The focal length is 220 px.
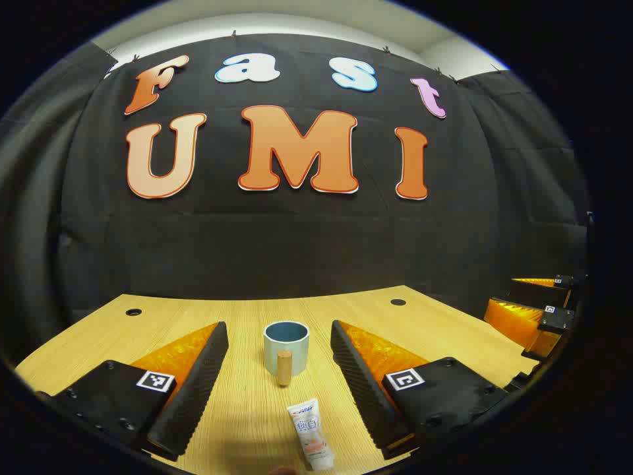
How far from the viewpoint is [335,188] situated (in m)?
0.639

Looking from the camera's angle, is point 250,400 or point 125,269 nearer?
point 250,400

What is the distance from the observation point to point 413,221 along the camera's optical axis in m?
0.721

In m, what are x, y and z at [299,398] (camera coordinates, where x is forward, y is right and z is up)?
(0.226, -0.010, -0.269)

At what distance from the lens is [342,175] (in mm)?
639

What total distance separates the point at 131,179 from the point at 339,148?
695mm

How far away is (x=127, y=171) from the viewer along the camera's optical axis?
0.457 metres

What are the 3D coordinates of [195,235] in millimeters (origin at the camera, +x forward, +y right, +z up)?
(564, -365, 8)

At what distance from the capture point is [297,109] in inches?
22.57

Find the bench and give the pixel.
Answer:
[252,409]

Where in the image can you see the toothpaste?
(310, 436)

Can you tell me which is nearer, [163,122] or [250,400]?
[250,400]

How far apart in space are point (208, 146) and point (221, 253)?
38.3 cm

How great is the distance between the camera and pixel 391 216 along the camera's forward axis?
0.705m

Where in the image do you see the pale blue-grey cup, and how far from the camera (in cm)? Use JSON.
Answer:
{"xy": [285, 344], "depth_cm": 27.6}

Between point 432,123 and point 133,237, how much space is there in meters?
1.330

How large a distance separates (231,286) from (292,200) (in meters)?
0.358

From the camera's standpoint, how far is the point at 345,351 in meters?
0.106

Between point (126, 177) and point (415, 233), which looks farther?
point (415, 233)

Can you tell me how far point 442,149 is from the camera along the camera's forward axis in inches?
29.52
